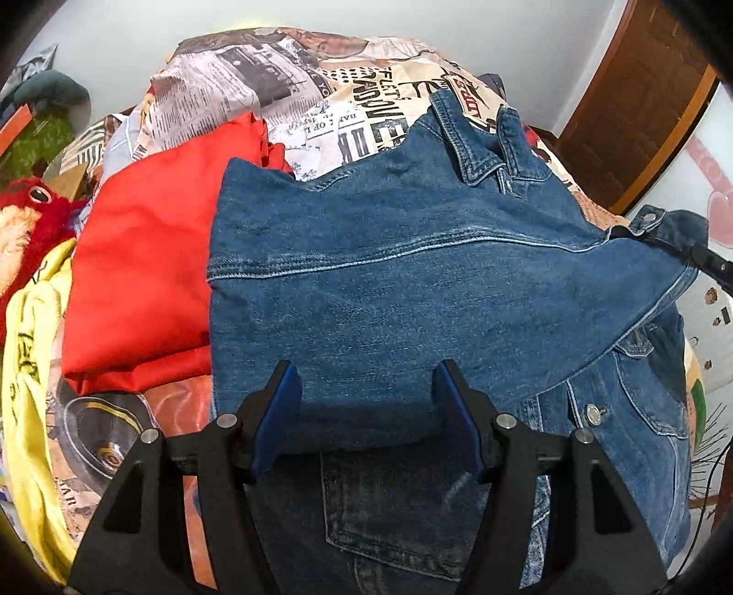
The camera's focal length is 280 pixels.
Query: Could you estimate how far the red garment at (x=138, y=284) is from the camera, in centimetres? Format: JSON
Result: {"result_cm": 15.1}
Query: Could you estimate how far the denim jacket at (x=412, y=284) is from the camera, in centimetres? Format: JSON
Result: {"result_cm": 15.0}
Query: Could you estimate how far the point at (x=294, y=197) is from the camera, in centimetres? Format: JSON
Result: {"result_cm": 18.8}
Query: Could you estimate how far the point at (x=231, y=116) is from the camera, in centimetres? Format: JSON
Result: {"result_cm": 30.0}
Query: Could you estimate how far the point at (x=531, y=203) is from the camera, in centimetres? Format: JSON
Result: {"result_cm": 23.1}
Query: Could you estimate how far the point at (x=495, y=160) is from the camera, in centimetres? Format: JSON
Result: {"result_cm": 21.6}
